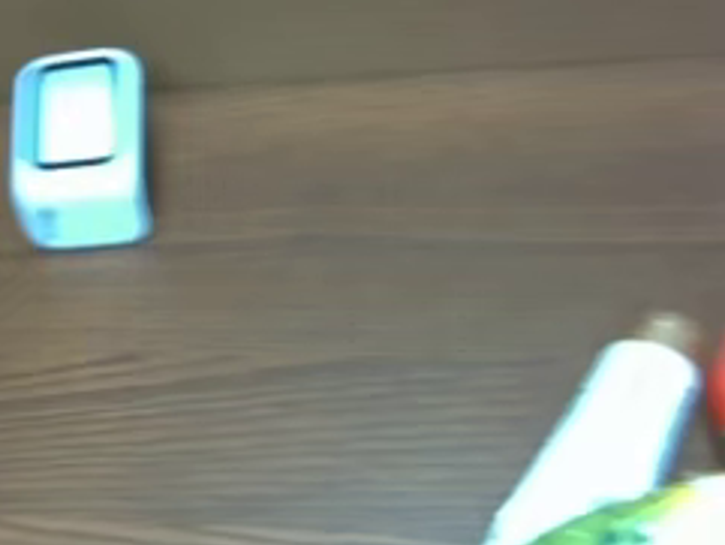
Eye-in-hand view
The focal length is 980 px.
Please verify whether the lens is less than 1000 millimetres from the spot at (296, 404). yes
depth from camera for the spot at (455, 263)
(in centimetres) It's roughly 67.8 centimetres from the lens.
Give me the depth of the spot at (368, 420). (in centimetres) Its depth is about 61.0 centimetres.
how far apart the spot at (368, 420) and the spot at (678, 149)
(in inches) They're about 11.5 inches apart.
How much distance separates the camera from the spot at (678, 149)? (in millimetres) Maybe 729 millimetres.
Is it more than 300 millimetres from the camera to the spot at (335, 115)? yes
